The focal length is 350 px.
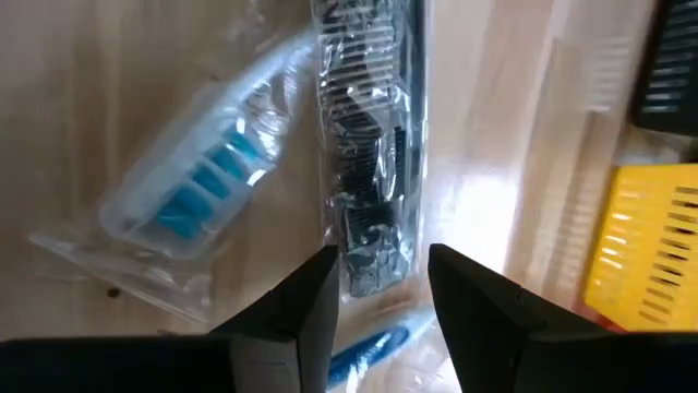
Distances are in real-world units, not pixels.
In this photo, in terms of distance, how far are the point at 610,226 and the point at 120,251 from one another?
248 millimetres

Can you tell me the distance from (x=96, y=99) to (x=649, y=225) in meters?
0.252

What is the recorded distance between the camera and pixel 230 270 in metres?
0.096

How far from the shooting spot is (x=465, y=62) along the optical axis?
0.130 m

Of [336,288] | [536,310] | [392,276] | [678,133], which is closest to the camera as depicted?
[536,310]

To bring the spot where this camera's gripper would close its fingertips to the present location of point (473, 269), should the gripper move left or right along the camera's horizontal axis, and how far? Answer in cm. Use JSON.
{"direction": "right", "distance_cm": 1.8}

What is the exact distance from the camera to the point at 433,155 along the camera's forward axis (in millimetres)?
131

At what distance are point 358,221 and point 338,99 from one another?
0.036 metres

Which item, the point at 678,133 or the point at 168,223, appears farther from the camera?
the point at 678,133

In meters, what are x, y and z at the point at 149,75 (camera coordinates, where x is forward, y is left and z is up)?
(0.076, 0.045, 0.026)

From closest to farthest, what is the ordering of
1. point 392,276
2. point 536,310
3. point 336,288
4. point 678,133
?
point 536,310, point 336,288, point 392,276, point 678,133

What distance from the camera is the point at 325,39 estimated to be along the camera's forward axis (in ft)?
0.298

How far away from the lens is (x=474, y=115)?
139 millimetres

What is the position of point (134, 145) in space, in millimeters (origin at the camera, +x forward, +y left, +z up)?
(77, 49, 11)

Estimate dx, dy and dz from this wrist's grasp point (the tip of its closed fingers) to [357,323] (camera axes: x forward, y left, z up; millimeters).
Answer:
(18, 10, -28)

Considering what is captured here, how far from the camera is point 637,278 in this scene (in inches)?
7.76

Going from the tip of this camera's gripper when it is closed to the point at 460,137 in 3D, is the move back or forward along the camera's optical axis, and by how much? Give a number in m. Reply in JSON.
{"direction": "forward", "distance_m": 0.028}

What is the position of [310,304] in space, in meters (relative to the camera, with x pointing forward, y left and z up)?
(0.067, 0.009, -0.021)

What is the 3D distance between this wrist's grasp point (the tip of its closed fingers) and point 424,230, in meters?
0.032

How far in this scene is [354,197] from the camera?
0.344 feet

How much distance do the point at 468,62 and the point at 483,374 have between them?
0.346 ft

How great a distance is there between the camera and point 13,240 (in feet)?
0.227

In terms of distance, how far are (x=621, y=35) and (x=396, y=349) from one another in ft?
0.676

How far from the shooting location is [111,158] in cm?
7.5

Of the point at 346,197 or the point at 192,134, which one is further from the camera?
the point at 346,197

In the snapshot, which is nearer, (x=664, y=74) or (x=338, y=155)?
(x=338, y=155)

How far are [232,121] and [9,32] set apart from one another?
40 millimetres
